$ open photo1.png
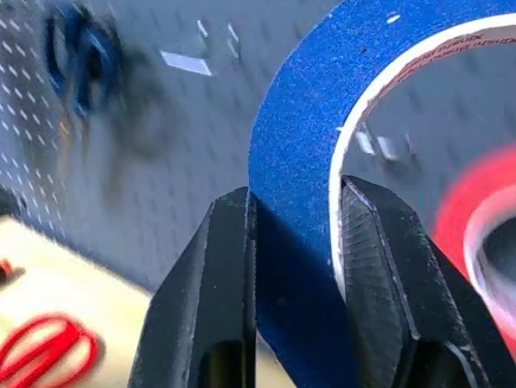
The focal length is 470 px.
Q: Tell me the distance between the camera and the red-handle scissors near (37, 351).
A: Somewhere near 41.8 centimetres.
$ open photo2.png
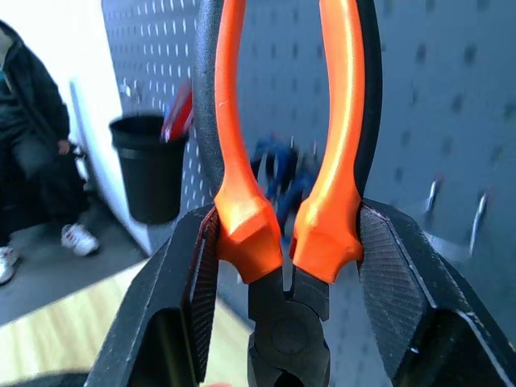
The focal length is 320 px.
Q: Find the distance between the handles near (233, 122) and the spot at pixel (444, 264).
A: My estimate is 6.3 centimetres.
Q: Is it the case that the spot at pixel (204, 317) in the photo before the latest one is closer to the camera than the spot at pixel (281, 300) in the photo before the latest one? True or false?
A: True.
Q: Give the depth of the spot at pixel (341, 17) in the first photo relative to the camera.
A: That's 10.3 centimetres.
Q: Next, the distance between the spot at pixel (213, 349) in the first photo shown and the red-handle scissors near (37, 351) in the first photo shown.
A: Looks like 42.3 centimetres.
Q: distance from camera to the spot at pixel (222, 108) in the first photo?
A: Looks like 31.9 centimetres.
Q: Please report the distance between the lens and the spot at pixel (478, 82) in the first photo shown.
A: Roughly 22.1 centimetres from the viewpoint.
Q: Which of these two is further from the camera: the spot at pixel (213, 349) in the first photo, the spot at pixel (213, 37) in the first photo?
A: Farther: the spot at pixel (213, 37) in the first photo
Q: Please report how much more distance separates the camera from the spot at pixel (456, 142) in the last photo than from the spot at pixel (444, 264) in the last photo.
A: It's 10.7 centimetres deeper.
